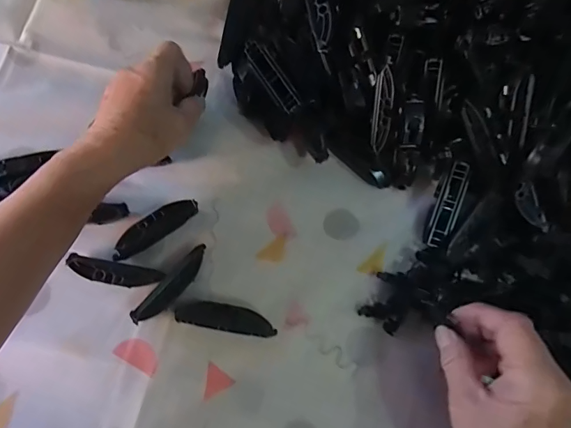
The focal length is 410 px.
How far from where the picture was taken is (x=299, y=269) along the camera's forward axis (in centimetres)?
35.8

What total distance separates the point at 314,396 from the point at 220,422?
0.252ft

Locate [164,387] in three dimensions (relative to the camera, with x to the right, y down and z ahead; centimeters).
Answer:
(-9.6, 13.6, 31.6)

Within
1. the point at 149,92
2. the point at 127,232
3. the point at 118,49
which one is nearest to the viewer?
the point at 149,92

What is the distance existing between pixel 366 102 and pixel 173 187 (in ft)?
0.610

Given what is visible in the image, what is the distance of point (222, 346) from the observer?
33.4cm

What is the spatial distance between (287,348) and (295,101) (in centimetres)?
20.3

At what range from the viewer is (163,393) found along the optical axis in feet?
1.030

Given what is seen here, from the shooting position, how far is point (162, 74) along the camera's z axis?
312 mm

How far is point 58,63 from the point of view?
387mm

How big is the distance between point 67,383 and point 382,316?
261mm

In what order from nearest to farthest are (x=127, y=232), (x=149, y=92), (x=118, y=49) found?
(x=149, y=92), (x=127, y=232), (x=118, y=49)

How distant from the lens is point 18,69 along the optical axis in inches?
15.00

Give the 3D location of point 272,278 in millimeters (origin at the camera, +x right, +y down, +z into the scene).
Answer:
(-12, 55, 352)

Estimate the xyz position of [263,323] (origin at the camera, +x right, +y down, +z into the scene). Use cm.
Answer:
(-1.8, 8.9, 33.1)

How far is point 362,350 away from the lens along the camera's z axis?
0.343 metres

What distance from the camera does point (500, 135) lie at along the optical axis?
36.4cm

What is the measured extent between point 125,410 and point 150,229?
0.473ft

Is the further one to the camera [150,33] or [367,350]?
[150,33]

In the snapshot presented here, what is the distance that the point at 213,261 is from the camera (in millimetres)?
350

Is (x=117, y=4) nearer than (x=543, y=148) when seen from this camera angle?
No

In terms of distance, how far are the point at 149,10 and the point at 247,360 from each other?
35.7cm

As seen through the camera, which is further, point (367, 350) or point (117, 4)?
point (117, 4)
